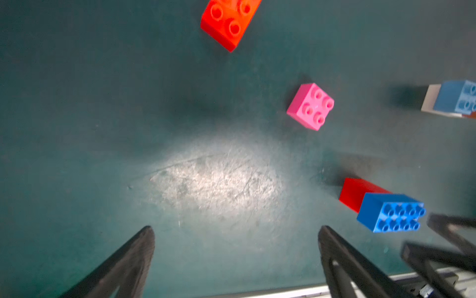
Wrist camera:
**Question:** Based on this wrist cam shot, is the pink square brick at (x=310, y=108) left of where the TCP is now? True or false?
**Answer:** False

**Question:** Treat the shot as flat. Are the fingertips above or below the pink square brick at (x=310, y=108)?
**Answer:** Below

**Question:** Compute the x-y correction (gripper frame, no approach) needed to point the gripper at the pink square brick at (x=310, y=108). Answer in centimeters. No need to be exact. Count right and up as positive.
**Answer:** [7, 5]

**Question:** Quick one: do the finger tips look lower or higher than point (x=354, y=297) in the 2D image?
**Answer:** Higher

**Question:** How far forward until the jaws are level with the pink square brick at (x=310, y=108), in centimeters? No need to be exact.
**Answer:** 9

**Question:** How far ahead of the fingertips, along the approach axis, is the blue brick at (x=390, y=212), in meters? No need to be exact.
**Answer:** 0.06

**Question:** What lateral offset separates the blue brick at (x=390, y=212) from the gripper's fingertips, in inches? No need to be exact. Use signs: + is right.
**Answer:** 6

